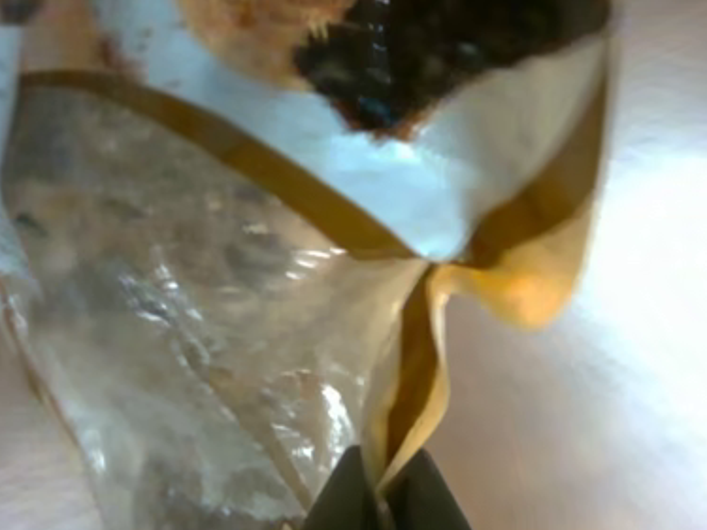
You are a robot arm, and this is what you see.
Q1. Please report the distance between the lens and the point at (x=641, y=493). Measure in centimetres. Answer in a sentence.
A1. I'd say 27.5 centimeters.

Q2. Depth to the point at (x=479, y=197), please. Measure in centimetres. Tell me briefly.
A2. Close to 19.6 centimeters.

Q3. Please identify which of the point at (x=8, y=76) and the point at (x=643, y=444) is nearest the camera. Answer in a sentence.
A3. I'd say the point at (x=8, y=76).

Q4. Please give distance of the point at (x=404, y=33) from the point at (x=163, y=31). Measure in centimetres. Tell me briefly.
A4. Straight line: 6.6 centimeters.

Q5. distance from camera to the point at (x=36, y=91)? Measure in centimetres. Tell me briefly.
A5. Approximately 17.3 centimeters.

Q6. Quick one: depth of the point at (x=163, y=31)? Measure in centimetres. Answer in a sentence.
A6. The camera is 16.7 centimeters from the point at (x=163, y=31).

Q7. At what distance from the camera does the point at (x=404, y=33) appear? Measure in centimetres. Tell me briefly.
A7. Maybe 17.3 centimeters.

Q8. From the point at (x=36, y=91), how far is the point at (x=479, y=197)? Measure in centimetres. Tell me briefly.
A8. Straight line: 13.4 centimeters.

